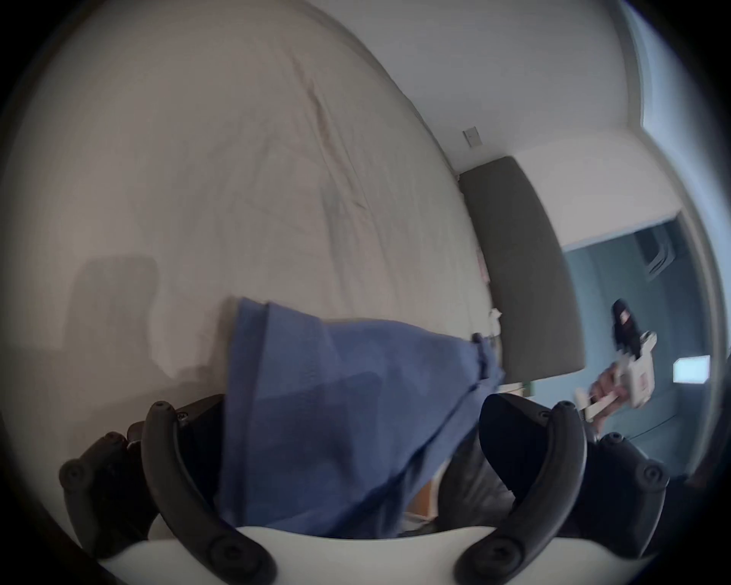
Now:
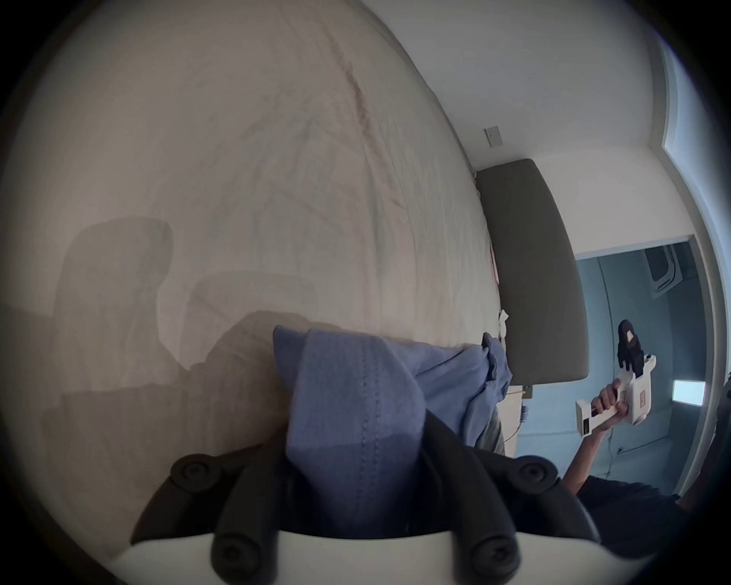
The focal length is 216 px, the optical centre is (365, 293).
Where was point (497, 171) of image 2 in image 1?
[479, 171]
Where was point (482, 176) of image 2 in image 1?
[465, 178]
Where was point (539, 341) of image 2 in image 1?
[534, 336]
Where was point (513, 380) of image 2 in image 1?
[507, 377]
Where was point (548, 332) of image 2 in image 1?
[542, 326]
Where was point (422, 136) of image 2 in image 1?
[392, 139]
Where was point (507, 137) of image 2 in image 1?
[486, 136]
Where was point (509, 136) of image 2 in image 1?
[488, 136]
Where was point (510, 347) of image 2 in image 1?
[506, 346]
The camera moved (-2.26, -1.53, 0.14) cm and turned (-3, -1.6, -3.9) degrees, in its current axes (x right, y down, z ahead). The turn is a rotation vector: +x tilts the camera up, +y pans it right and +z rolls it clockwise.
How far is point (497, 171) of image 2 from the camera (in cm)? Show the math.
In image 1: (479, 171)
Lens distortion: too large to triangulate
Depth ~ 121.9 cm
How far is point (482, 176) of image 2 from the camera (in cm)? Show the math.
In image 1: (465, 178)
Lens distortion: too large to triangulate
Depth ~ 129.5 cm
